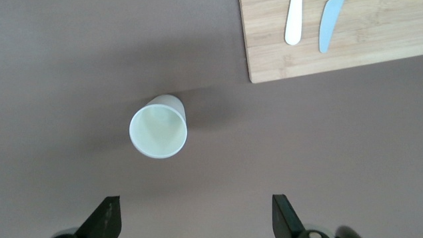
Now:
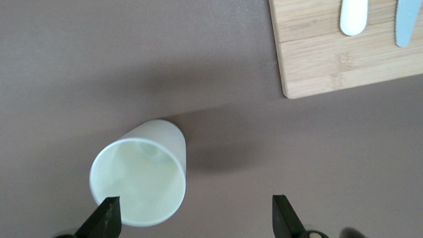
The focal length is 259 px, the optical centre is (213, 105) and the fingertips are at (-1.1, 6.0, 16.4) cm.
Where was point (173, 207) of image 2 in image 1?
[179, 146]
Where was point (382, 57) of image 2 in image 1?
[311, 59]
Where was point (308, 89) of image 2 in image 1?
[265, 77]
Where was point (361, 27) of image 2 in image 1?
[298, 39]
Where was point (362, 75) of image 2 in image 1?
[298, 69]
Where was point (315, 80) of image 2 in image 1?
[269, 71]
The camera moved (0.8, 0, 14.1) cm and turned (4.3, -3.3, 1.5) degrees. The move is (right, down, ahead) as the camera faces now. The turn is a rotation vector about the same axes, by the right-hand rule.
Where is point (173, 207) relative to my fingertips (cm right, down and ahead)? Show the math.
Match in image 1: (179, 146)
Lens distortion: small
With the camera's turn undone = (179, 146) rotated by (-4.3, 3.3, -1.5) degrees = (195, 167)
Disparity in y = 167 - 207 = -40 px
Pixels from centre = 167 - 105 = 62 px
Depth = (focal length * move down - pixels from centre * move ahead) / disparity = (259 * 0 - 62 * 14.1) / (-40) = (0 - 874.2) / (-40) = -874.2 / (-40) = 21.9 cm
Right of the camera = (x - centre x) * depth / focal length = (173 - 213) * 21.9 / 259 = -3.4 cm
Down from the camera = (y - centre y) * depth / focal length = (207 - 105) * 21.9 / 259 = 8.6 cm
From the fingertips = (right, down, depth) - fingertips = (-3.4, 8.6, 21.9) - (-1.1, 6.0, 16.4) = (-2.3, 2.6, 5.5) cm
Would closing now pinch that exact spot? no
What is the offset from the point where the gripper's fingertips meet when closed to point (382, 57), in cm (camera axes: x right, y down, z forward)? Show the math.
Match in image 1: (311, 59)
Lens distortion: small
With the camera's turn undone = (311, 59) rotated by (-4.3, 3.3, -1.5) degrees = (326, 75)
Disparity in x = 326 - 382 = -56 px
Pixels from centre = 326 - 213 = 113 px
Depth = (focal length * move right - pixels from centre * move ahead) / disparity = (259 * 0.8 - 113 * 14.1) / (-56) = (207.2 - 1593.3) / (-56) = -1386.1 / (-56) = 24.8 cm
Right of the camera ≈ 16.4 cm
Down from the camera ≈ -4.6 cm
From the fingertips = (right, down, depth) - fingertips = (16.4, -4.6, 24.8) - (-1.1, 6.0, 16.4) = (17.5, -10.6, 8.4) cm
Would closing now pinch that exact spot? no
